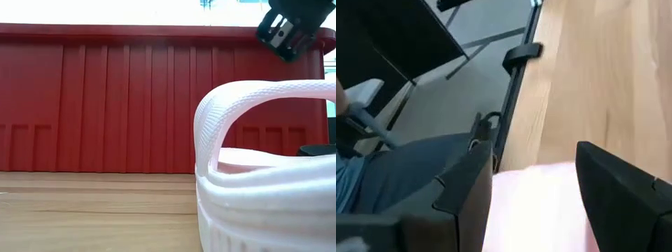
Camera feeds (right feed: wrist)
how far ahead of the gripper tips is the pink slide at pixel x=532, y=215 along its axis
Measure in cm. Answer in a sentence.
The forward distance from the fingertips along the gripper's axis to the pink slide at pixel x=532, y=215 is 7.3 centimetres.
